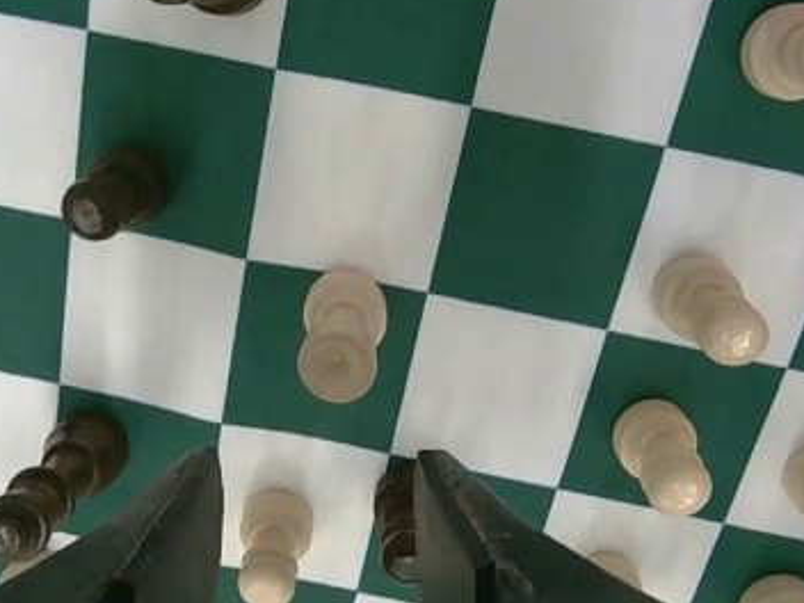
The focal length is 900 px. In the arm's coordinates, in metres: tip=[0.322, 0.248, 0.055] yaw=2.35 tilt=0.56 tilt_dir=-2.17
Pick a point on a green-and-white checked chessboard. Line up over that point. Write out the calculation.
Green-and-white checked chessboard: pixel (483, 103)
Spot straight below the gripper: (338, 386)
Error right in the picture ≈ 0.028 m
Error up in the picture ≈ 0.058 m
Picture right, in the arm's axes = (cos(yaw), sin(yaw)) = (cos(2.35), sin(2.35)) = (-0.703, 0.711)
Picture up, in the arm's axes = (-sin(yaw), cos(yaw)) = (-0.711, -0.703)
Move = error right × picture right + error up × picture up = 0.028 × (-0.703, 0.711) + 0.058 × (-0.711, -0.703) = (-0.061, -0.021) m
Goal = tip + move = (0.322, 0.248) + (-0.061, -0.021) = (0.261, 0.227) m
Length of the move = √((-0.061)² + (-0.021)²) = 0.065 m
Lined up before the move (within 0.02 m)? 0.065 ≥ 0.02, so no
